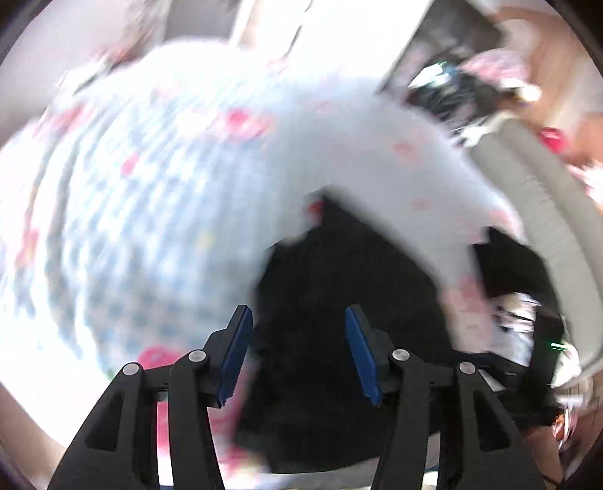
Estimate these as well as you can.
The direct distance between the black garment at pixel (340, 287) and the cartoon-print sheet at pixel (131, 188) works out to 0.32 m.
A string stretched from the point at (158, 98) to the point at (290, 283) would measure 0.59 m.
The distance separating the point at (454, 157) and the point at (215, 366) is roughly 1.24 m.
The depth of the black garment at pixel (340, 287) is 0.28 m.
Taking depth into account, the point at (373, 144) and the point at (147, 316) are 0.74 m apart.
The camera is separated from the point at (373, 144) by 0.68 m.
